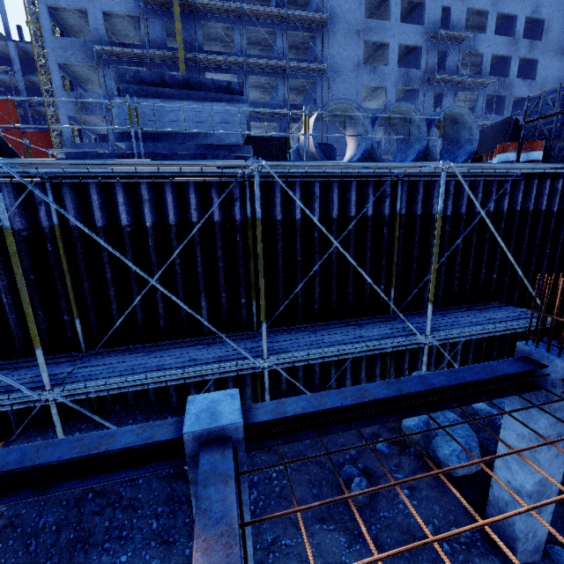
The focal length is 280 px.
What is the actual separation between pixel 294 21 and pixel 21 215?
31846 millimetres

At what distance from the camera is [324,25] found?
27.6 metres

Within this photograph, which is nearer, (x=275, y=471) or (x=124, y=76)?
(x=275, y=471)

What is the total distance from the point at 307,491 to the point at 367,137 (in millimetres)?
8579

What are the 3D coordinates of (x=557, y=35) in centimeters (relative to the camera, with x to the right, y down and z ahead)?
(3271, -2926, 3350)

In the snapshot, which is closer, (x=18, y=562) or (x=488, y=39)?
(x=18, y=562)

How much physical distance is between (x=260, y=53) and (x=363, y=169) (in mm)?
35150

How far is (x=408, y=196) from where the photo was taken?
7.83 meters

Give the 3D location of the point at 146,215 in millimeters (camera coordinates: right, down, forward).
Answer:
(-3024, -1488, 6305)

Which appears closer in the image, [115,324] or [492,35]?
[115,324]

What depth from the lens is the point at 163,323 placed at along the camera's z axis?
693 centimetres

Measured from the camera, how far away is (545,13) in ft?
107

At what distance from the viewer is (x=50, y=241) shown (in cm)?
600

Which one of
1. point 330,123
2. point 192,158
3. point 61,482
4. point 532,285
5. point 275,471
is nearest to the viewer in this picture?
point 61,482

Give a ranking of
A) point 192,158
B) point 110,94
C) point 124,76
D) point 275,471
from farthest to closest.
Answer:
point 110,94 → point 124,76 → point 192,158 → point 275,471

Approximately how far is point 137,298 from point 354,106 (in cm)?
732

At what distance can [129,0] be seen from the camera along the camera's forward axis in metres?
23.8

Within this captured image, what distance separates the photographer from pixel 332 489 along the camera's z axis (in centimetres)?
584

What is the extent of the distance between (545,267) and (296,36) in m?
32.0

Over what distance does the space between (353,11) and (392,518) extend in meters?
38.9

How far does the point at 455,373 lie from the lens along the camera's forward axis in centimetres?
396

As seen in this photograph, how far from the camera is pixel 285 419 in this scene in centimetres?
340

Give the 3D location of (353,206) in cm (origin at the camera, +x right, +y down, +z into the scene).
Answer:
(188, -197, 738)
